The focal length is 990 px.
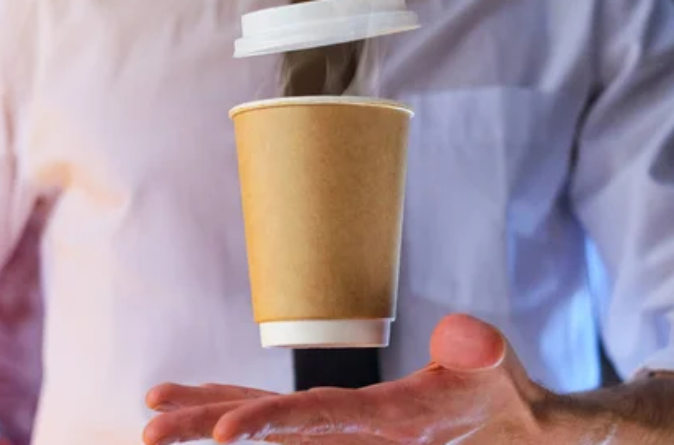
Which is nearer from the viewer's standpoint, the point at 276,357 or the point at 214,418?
the point at 214,418

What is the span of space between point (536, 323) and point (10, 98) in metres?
0.43

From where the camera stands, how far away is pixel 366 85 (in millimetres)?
606

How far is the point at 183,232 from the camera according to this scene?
2.38ft

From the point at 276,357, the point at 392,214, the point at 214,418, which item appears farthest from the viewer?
the point at 276,357

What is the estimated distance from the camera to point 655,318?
0.80 metres

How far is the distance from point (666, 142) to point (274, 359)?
0.37 meters

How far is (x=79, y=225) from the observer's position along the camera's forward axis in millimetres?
740

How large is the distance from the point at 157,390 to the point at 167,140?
0.89ft

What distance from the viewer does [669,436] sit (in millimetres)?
691

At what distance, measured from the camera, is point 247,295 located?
716 mm

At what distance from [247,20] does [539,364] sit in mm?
382

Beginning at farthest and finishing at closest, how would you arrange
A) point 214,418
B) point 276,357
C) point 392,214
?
point 276,357
point 392,214
point 214,418

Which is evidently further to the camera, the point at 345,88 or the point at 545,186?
the point at 545,186

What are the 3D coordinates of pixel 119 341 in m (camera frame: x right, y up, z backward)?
(-0.16, -0.09, -0.72)

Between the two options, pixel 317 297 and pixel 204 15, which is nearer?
pixel 317 297

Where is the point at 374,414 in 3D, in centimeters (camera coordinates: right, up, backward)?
(2, -9, -48)

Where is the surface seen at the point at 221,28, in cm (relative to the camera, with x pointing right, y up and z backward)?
(-9, 15, -76)

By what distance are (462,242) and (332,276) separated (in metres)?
0.28

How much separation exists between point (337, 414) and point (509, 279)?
1.10 feet

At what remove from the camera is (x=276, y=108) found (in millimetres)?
508

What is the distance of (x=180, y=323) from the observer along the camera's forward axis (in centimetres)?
72

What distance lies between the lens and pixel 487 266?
2.52ft
